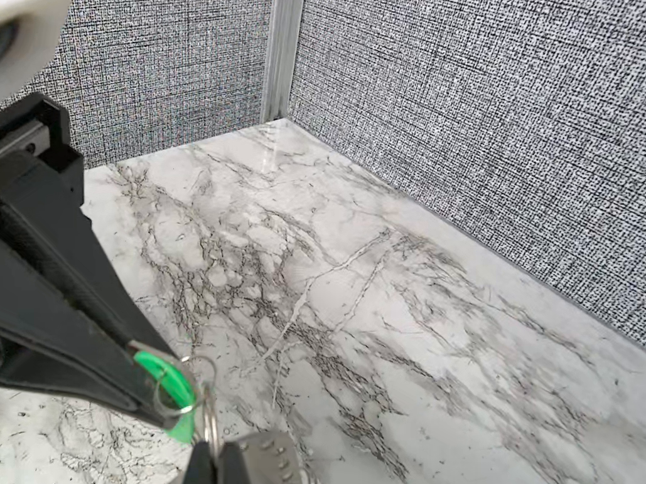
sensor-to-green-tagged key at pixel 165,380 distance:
12.3 centimeters.
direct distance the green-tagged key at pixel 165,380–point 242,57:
75.5 centimeters.
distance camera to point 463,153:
65.6 centimeters.
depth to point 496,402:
44.6 centimeters.
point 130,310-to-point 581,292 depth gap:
47.9 centimeters.
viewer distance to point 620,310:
58.1 centimeters.
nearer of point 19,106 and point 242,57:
Point 19,106.
